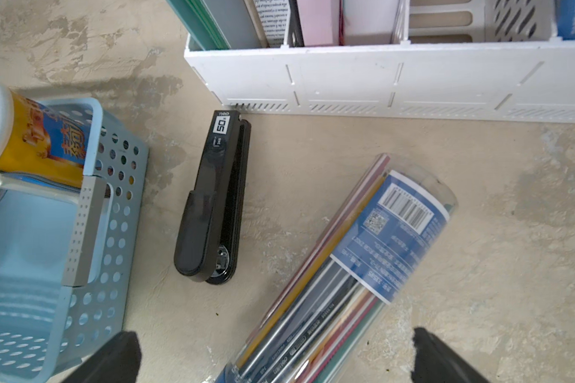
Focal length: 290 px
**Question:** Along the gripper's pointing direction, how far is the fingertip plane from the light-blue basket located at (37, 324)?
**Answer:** 14.8cm along the approach axis.

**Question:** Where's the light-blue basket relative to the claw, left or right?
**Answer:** Left, judging by the image.

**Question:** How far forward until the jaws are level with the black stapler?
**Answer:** Close to 13.6cm.

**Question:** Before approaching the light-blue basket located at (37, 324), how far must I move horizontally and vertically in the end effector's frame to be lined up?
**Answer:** Shift 25.3cm left and 17.0cm down.

